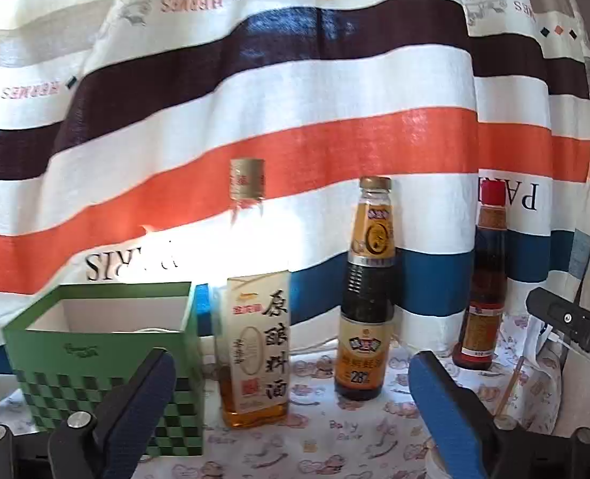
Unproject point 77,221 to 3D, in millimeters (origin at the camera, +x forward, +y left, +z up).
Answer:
(271, 212, 22)

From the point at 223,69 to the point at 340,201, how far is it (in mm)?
182

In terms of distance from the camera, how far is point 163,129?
307 mm

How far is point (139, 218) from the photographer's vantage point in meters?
0.331

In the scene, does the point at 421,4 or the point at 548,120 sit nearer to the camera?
the point at 421,4

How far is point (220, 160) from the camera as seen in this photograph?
0.300 metres

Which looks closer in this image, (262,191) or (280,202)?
(262,191)

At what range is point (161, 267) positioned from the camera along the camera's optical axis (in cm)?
32.5

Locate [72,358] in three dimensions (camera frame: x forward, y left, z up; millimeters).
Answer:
(206, 179, -92)

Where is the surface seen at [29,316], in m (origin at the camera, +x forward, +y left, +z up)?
(0.239, 0.263, -0.071)

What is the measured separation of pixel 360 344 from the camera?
328 mm

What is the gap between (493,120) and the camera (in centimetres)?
36.2

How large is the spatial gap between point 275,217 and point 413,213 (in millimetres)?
137

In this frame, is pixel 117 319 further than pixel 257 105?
Yes

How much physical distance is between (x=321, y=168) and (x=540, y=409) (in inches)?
20.61

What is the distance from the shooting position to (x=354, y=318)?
0.330m

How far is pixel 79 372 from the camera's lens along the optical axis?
209mm

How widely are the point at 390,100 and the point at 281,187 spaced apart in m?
0.144

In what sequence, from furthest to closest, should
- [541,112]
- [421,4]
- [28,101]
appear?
1. [541,112]
2. [28,101]
3. [421,4]

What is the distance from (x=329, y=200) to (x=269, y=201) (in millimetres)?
62

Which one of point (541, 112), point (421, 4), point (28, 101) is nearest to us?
point (421, 4)

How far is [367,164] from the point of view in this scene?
338 mm

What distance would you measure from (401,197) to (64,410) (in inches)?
15.25
